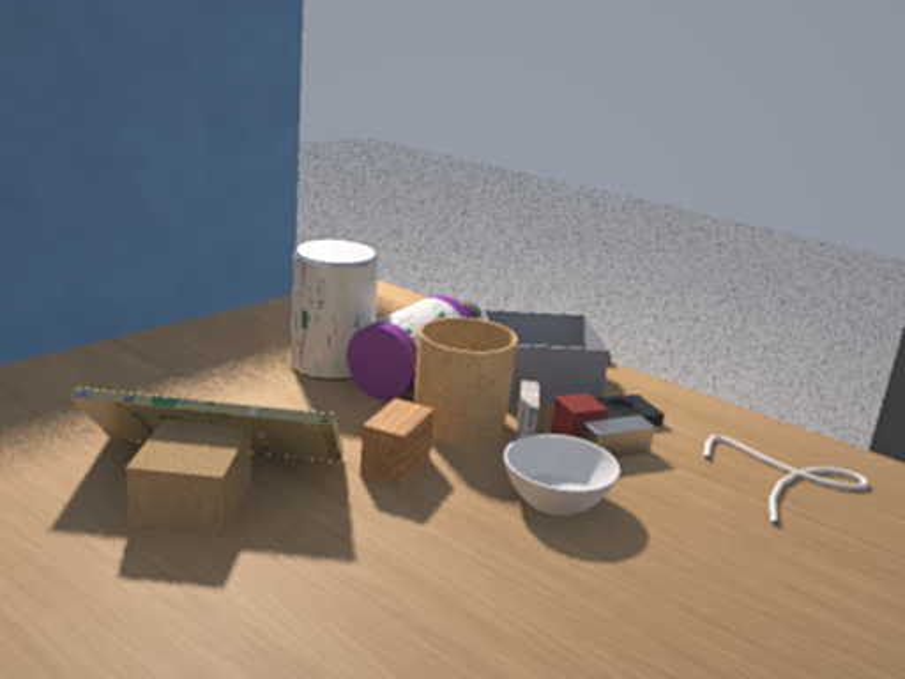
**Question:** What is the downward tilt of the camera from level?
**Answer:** Roughly 21 degrees

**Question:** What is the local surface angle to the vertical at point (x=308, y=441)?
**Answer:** Roughly 44 degrees

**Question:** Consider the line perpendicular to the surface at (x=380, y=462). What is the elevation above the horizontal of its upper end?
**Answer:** Roughly 0 degrees

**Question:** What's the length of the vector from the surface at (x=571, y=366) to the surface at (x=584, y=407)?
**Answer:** Roughly 7 centimetres

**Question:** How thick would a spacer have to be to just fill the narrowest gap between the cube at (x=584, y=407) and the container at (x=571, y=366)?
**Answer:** Roughly 5 centimetres

